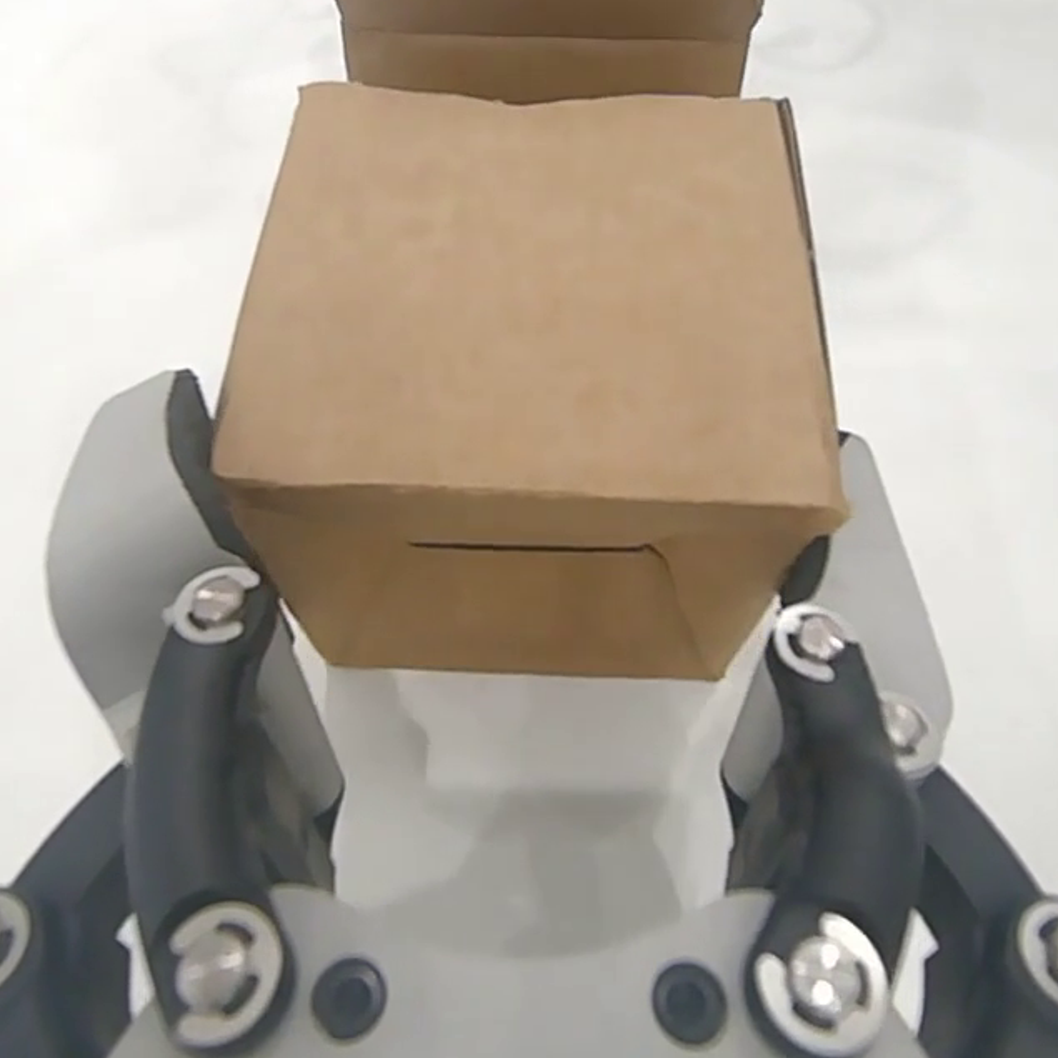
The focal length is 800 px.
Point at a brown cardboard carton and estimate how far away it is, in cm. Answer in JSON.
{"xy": [525, 415], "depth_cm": 10.0}
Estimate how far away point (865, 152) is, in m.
0.261
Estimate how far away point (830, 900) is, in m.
0.065
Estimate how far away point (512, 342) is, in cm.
10.6
